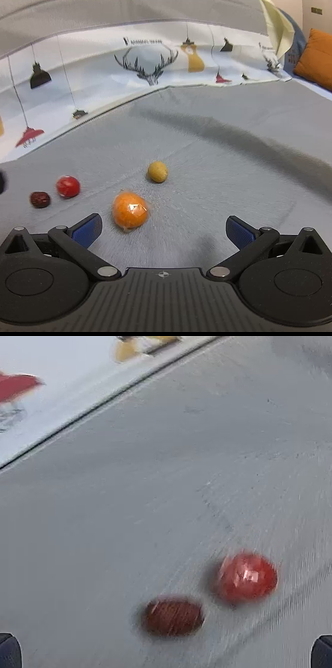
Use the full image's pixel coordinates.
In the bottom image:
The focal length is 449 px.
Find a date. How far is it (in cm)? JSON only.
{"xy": [172, 617], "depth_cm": 23.3}
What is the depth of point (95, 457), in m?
0.302
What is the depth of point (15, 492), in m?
0.287
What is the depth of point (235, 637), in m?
0.238
